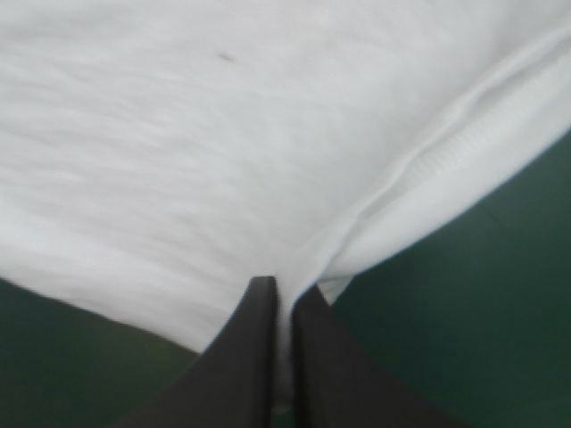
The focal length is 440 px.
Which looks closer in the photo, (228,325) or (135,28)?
(228,325)

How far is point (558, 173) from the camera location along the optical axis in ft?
0.579

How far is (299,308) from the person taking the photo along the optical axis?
9.7 cm

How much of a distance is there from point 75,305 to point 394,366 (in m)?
0.147

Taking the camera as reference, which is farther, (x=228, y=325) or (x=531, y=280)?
(x=531, y=280)

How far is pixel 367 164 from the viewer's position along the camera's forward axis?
0.186 meters

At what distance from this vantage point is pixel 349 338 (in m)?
0.086

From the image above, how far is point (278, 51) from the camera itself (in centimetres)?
18.6

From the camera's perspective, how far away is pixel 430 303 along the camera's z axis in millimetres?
189

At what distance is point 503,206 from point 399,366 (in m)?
0.080

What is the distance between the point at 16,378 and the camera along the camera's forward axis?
0.722 ft

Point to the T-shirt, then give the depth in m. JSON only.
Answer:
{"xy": [178, 160], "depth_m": 0.193}

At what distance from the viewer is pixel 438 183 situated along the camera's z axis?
0.172 metres

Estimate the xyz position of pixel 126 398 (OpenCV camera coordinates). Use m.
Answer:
(-0.074, 0.099, 0.213)

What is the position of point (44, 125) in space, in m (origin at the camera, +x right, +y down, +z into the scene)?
(-0.106, -0.030, 0.199)

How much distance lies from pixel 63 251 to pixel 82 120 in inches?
2.30

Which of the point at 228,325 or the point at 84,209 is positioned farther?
the point at 84,209

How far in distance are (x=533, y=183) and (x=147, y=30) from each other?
17.1cm
